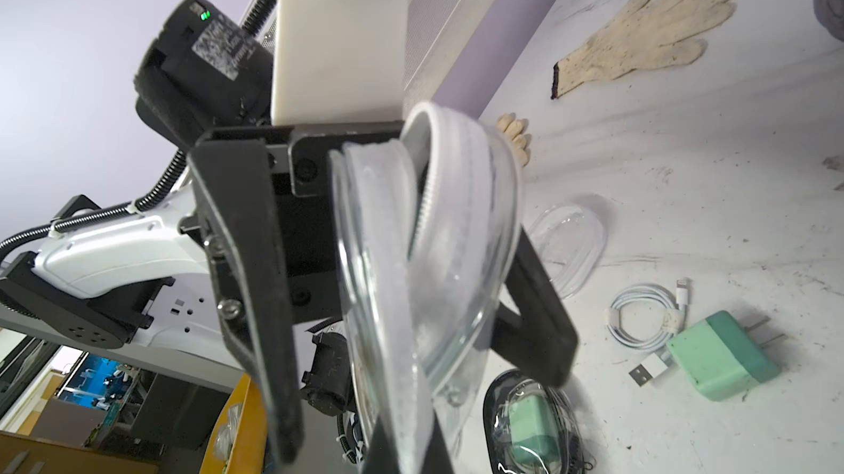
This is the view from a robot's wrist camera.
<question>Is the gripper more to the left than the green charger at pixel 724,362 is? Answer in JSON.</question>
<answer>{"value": true}</answer>
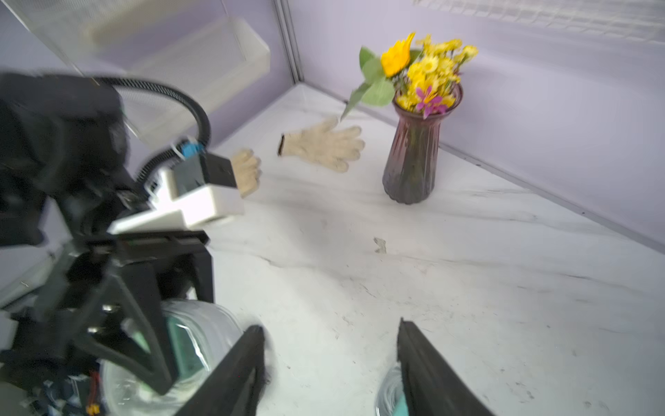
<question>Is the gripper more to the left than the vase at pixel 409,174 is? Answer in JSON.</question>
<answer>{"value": true}</answer>
